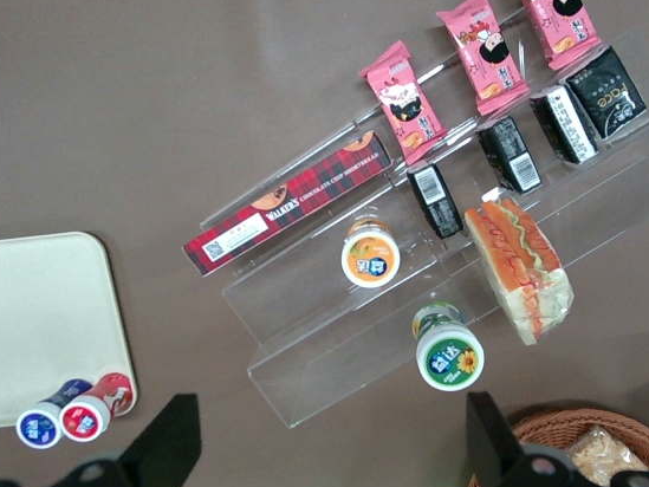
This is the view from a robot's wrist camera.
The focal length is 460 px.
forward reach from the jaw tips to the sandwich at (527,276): 20 cm
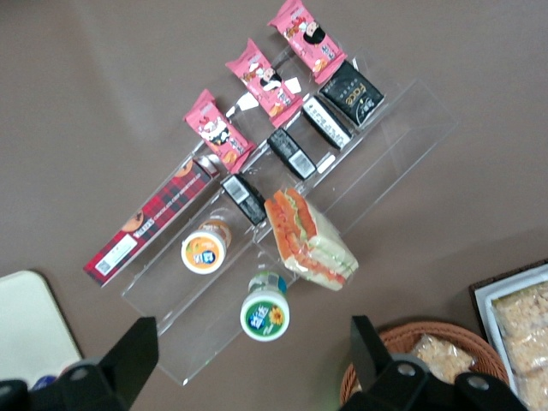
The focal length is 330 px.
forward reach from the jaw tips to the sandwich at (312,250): 17 cm
